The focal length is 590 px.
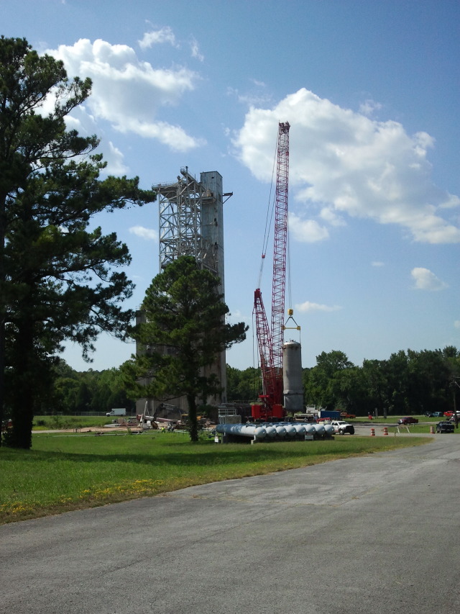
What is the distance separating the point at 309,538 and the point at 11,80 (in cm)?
2575

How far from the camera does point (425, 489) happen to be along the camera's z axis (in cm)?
1502

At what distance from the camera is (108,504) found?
42.5 ft

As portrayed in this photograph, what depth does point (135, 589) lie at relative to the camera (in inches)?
264

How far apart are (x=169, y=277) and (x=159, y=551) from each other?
113ft

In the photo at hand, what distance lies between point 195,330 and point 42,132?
1758 cm

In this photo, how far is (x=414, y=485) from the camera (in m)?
15.9

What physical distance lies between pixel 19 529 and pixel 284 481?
8805 millimetres

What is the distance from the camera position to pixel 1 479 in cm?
1684

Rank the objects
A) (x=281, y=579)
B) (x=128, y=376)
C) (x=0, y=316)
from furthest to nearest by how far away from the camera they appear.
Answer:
(x=128, y=376) → (x=0, y=316) → (x=281, y=579)

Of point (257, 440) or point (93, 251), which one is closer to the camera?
point (93, 251)

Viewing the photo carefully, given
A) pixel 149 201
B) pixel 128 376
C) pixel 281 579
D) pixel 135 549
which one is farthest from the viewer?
pixel 128 376

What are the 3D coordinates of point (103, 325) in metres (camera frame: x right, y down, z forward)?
(-6.36, 0.94, 29.61)

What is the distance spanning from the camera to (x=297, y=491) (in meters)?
14.8

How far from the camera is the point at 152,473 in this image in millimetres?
19391

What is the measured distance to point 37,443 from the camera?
4497cm

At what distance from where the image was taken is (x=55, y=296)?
2764cm

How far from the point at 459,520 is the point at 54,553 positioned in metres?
7.12

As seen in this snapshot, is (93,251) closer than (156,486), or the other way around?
(156,486)

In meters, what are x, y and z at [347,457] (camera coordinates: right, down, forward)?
(5.31, 6.79, 26.55)

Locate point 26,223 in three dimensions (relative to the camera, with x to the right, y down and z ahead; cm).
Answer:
(-904, -371, 2616)

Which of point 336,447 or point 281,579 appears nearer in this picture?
point 281,579

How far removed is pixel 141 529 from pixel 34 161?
2325 cm
